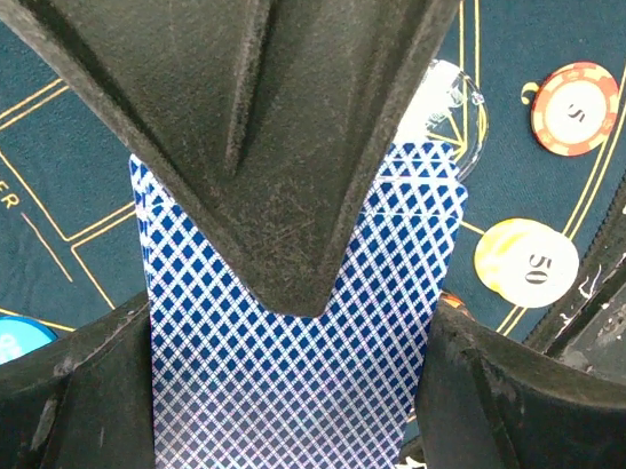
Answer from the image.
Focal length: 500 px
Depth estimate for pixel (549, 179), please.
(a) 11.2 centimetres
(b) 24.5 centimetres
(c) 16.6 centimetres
b
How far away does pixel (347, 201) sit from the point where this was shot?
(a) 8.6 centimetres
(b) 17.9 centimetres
a
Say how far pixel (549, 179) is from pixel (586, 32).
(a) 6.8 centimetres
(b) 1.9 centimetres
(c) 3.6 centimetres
a
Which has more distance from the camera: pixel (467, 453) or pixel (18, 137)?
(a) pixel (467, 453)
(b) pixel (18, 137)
b
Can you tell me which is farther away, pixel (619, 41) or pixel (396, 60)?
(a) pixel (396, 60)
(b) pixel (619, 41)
b
